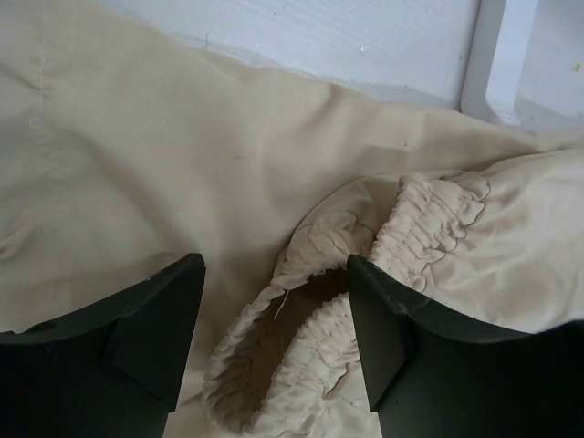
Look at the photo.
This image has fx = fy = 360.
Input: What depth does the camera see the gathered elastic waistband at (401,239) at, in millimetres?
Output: 166
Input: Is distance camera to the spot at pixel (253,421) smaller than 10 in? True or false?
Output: true
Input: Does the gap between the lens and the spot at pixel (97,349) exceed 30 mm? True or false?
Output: true
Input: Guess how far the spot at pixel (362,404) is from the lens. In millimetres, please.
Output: 183
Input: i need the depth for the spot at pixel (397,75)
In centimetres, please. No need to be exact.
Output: 21
